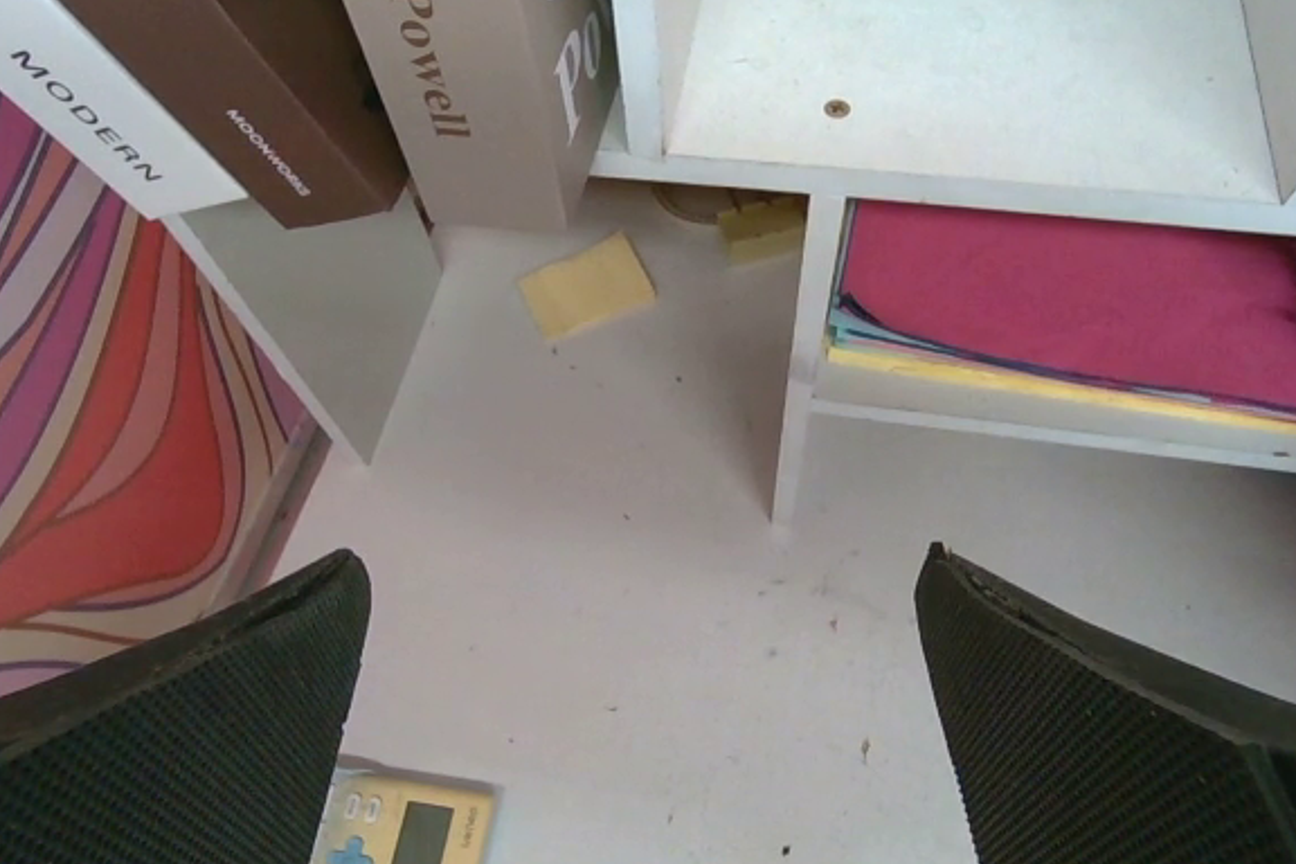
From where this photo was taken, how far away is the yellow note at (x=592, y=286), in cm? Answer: roughly 55.8 cm
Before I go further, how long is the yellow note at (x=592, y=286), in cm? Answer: roughly 7.5 cm
